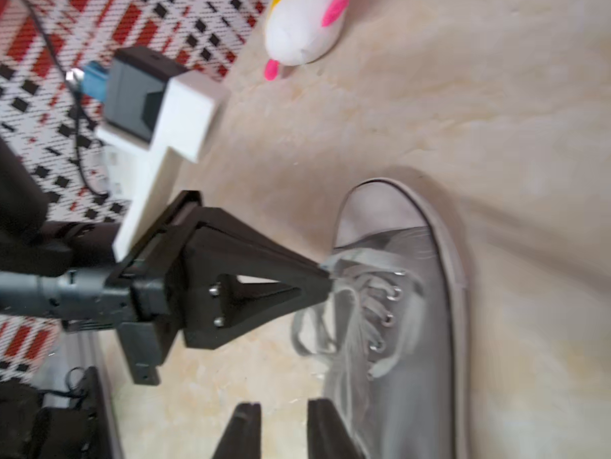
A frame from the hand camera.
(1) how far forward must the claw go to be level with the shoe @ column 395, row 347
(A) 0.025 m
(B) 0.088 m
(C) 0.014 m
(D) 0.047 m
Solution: B
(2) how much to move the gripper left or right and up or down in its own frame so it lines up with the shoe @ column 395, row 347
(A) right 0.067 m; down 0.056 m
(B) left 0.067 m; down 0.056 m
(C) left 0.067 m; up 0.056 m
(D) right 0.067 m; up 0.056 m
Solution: A
